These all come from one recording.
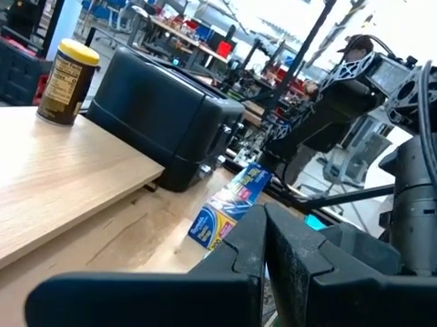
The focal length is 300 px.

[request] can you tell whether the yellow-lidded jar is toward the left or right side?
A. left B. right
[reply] A
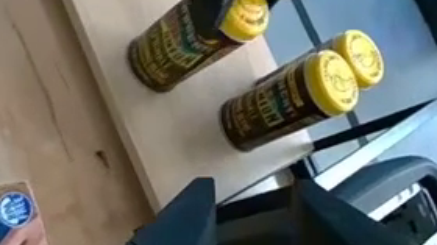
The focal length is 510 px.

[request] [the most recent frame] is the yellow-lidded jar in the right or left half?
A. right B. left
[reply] A
